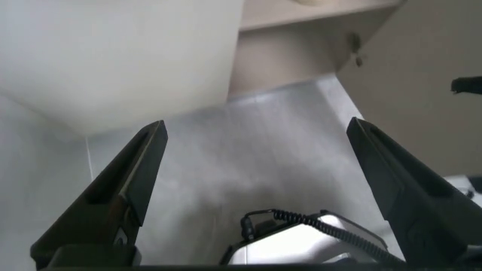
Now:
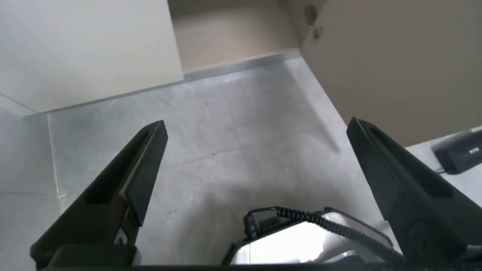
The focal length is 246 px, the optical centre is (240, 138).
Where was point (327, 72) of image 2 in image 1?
[369, 99]
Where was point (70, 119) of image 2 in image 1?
[108, 142]
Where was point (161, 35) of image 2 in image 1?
[219, 66]
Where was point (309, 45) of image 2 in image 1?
[347, 70]
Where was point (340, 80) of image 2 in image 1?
[383, 107]
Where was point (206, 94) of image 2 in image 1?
[242, 116]
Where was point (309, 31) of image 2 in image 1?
[350, 58]
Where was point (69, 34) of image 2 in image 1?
[135, 70]
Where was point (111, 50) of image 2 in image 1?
[168, 81]
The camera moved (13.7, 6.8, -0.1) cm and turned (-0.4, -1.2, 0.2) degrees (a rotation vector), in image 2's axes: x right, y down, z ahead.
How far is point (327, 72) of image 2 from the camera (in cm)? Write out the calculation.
Same point in image 1: (369, 99)
Lens distortion: small
Without the rotation = (369, 99) rotated by (0.4, 1.2, -0.2) degrees = (376, 96)
Disparity in x = 376 - 327 = 49 px
Pixels from centre = 376 - 240 = 136 px
Depth = (focal length * move right - pixels from centre * move ahead) / disparity = (246 * 13.7 - 136 * (-0.1)) / 49 = (3370.2 - (-13.6)) / 49 = 3383.8 / 49 = 69.1 cm
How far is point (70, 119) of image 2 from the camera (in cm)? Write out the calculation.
Same point in image 1: (108, 142)
Lens distortion: small
Without the rotation = (108, 142) rotated by (0.4, 1.2, -0.2) degrees = (115, 141)
Disparity in x = 115 - 70 = 45 px
Pixels from centre = 115 - 240 = -125 px
Depth = (focal length * move right - pixels from centre * move ahead) / disparity = (246 * 13.7 - (-125) * (-0.1)) / 45 = (3370.2 - 12.5) / 45 = 3357.7 / 45 = 74.6 cm
